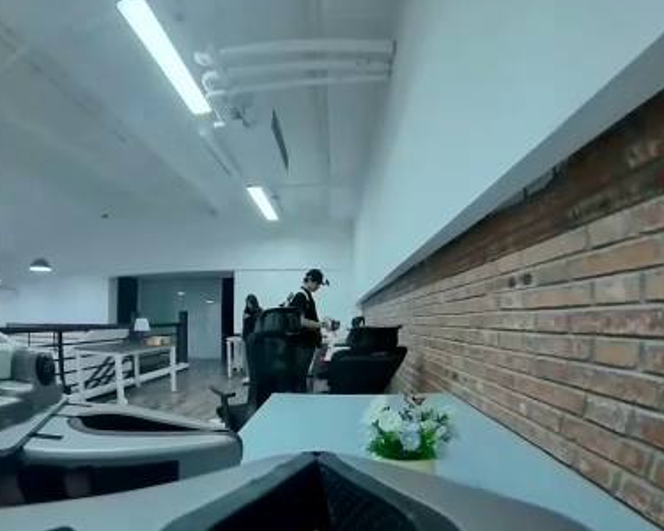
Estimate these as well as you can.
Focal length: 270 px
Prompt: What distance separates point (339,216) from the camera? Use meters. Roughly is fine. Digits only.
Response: 5.04

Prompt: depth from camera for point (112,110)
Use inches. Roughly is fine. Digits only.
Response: 88

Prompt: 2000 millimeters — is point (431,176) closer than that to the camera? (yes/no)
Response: Yes

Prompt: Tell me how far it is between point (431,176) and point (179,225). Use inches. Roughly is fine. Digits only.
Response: 194

